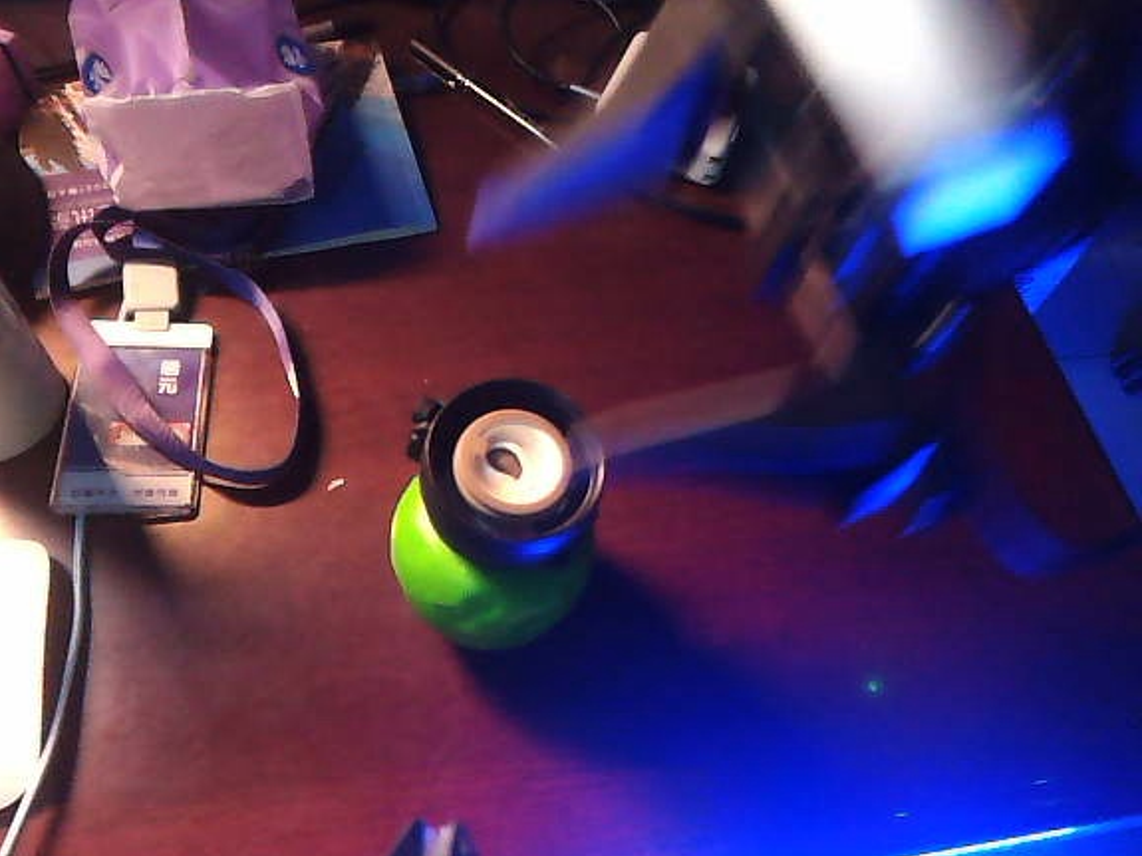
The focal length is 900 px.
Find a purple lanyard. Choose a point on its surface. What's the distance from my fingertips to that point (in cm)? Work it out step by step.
Where the fingertips would meet: pixel (435, 838), depth ≈ 9.5 cm
Purple lanyard: pixel (116, 227), depth ≈ 46.7 cm
Forward = object depth − fingertip depth = 46.7 − 9.5 = 37.2 cm
Right of the fingertips ≈ -20.0 cm
Down from the fingertips ≈ -16.7 cm
Straight-line distance = √(forward² + right² + down²) = √(37.2² + (-20.0)² + (-16.7)²) = 45.4 cm
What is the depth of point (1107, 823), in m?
0.365
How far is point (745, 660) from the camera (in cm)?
39.0
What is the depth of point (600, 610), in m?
0.398
